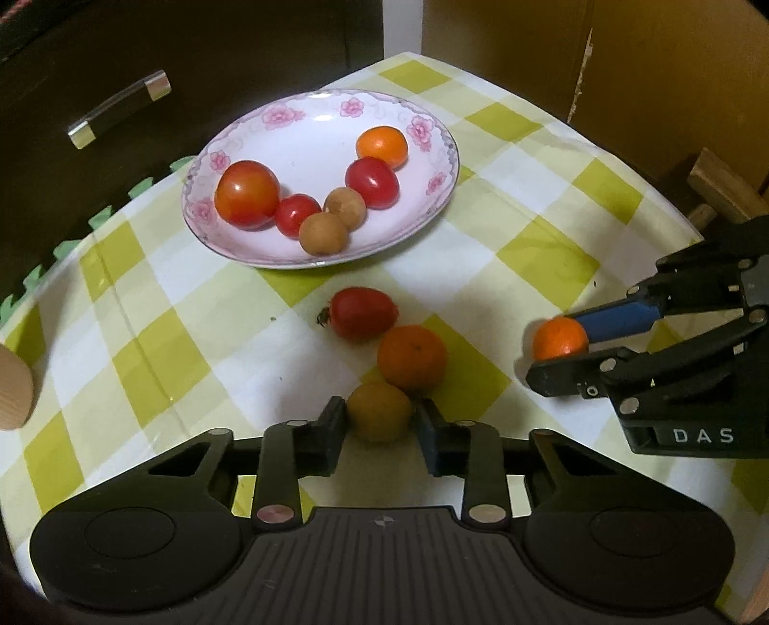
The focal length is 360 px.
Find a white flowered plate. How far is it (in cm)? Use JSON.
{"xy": [303, 135], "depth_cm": 25.4}
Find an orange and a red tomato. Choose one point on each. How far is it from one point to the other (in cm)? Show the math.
Orange: pixel (412, 356), depth ≈ 16.0 cm
Red tomato: pixel (369, 174), depth ≈ 20.2 cm
Difference across the image ≈ 10.6 cm
Depth difference = 20.2 − 16.0 = 4.2 cm
Straight-line distance = √(difference across the image² + depth difference²) = √(10.6² + 4.2²) = 11.4 cm
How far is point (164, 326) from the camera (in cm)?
19.0
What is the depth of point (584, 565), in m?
0.04
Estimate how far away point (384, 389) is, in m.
0.15
